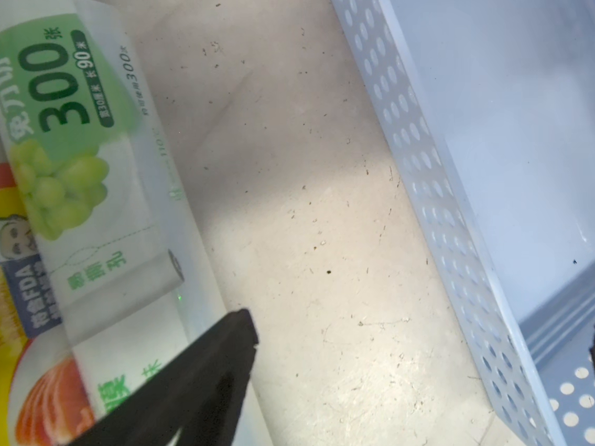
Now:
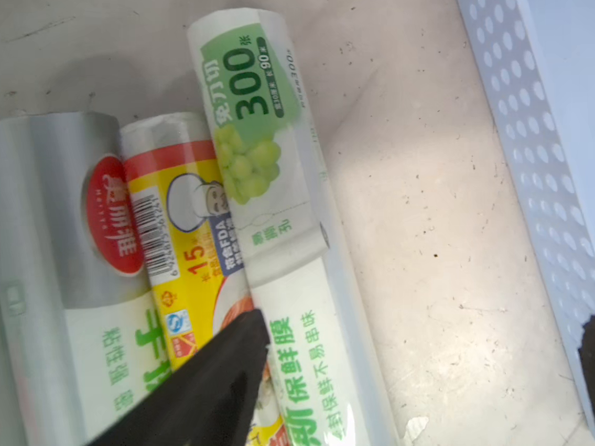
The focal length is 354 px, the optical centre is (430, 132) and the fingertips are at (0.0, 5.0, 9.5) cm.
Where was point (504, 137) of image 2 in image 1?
[392, 146]
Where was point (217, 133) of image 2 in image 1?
[14, 152]
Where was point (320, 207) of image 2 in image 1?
[170, 232]
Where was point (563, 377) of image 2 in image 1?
[472, 377]
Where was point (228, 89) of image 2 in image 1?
[27, 95]
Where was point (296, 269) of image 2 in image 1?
[135, 312]
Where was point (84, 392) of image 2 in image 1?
out of view
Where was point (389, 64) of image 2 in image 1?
[265, 66]
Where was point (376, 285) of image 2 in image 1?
[258, 316]
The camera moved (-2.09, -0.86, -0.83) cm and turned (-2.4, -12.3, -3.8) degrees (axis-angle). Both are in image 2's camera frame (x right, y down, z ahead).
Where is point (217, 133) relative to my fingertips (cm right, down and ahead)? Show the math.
In image 1: (14, 152)
Lens distortion: small
Corrected for the turn = (14, 152) rotated by (2.4, 12.3, 3.8) degrees = (160, 115)
Shift in x = 160 − 217 = -57 px
Pixels from centre = 160 − 430 = -270 px
Depth = (focal length × move right − pixels from centre × move ahead) ÷ shift = (354 × (-2.09) − (-270) × (-0.83)) ÷ (-57) = (-739.86 − 224.1) ÷ (-57) = -963.96 ÷ (-57) = 16.9 cm
Right of the camera = (x − centre x) × depth ÷ focal length = (217 − 430) × 16.9 ÷ 354 = -10.2 cm
Down from the camera = (y − centre y) × depth ÷ focal length = (133 − 132) × 16.9 ÷ 354 = 0.0 cm
From the fingertips = (right, down, depth) − fingertips = (-10.2, 0.0, 16.9) − (0.0, 5.0, 9.5) = (-10.2, -5.0, 7.4) cm
If I closed now, would that point be between the fingertips? no
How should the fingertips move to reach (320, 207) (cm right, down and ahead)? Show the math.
In image 1: (170, 232)
Lens distortion: small
Corrected for the turn = (170, 232) rotated by (2.4, 12.3, 3.8) degrees = (270, 192)
Shift in x = 270 − 320 = -50 px
Pixels from centre = 270 − 430 = -160 px
Depth = (focal length × move right − pixels from centre × move ahead) ÷ shift = (354 × (-2.09) − (-160) × (-0.83)) ÷ (-50) = (-739.86 − 132.8) ÷ (-50) = -872.66 ÷ (-50) = 17.5 cm
Right of the camera ≈ -5.5 cm
Down from the camera ≈ 3.4 cm
From the fingertips = (right, down, depth) − fingertips = (-5.5, 3.4, 17.5) − (0.0, 5.0, 9.5) = (-5.5, -1.6, 8.0) cm
If I closed now, would that point be between the fingertips? no
